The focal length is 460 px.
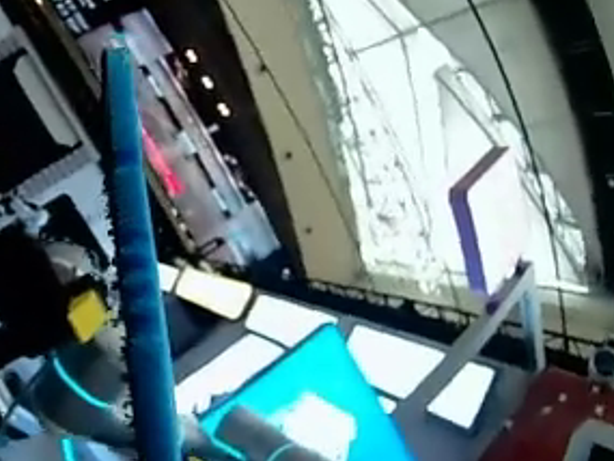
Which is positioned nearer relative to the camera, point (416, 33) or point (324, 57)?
point (416, 33)

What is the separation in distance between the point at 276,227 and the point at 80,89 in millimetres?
3821

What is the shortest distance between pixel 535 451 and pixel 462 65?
382.4 centimetres

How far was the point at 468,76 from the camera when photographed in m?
4.621

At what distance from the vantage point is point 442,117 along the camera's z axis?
5.059 metres

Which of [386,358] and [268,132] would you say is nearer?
[386,358]

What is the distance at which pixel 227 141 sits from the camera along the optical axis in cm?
673.0

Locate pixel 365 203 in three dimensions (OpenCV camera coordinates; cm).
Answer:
(80.1, -36.9, 618.1)

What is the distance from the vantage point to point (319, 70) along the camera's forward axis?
19.209 ft

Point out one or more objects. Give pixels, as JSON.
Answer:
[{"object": "insole", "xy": [141, 322]}]

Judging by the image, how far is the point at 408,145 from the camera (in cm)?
553.2

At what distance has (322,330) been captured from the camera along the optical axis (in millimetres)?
1591

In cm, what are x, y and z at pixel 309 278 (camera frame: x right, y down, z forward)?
(3.8, 71.8, 684.1)

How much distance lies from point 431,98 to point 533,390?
11.292 feet

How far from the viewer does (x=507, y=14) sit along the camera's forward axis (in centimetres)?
355.6

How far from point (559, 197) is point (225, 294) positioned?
4385 millimetres

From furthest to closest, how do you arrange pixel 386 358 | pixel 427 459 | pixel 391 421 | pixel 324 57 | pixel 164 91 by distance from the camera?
1. pixel 164 91
2. pixel 324 57
3. pixel 386 358
4. pixel 427 459
5. pixel 391 421

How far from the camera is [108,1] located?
623.0 centimetres
